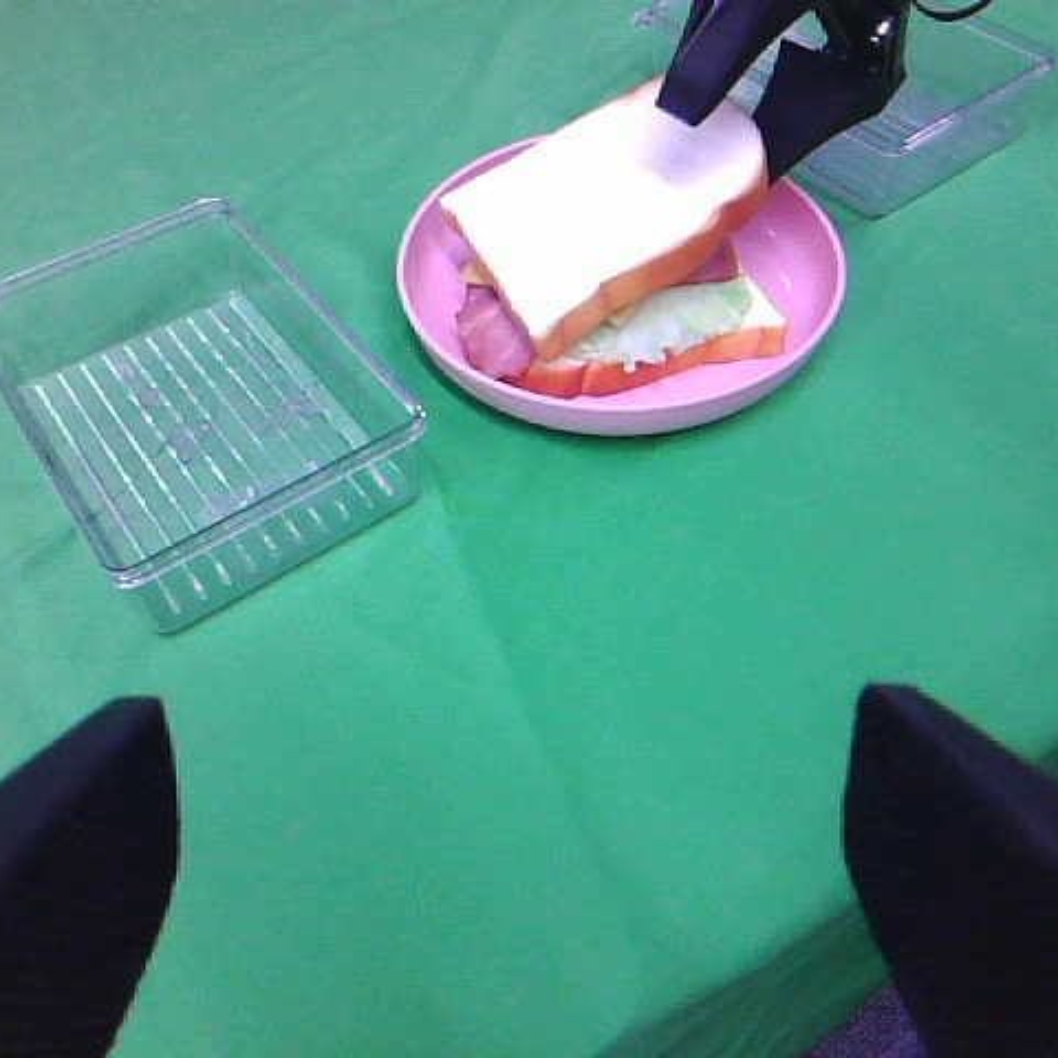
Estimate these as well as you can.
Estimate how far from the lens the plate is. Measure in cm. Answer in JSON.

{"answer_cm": 53.5}

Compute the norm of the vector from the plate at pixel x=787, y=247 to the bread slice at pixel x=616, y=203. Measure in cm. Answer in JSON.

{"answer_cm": 10.5}

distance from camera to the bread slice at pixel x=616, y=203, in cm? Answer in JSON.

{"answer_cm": 48.0}

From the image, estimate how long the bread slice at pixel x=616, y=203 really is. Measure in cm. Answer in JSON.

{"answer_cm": 13.3}

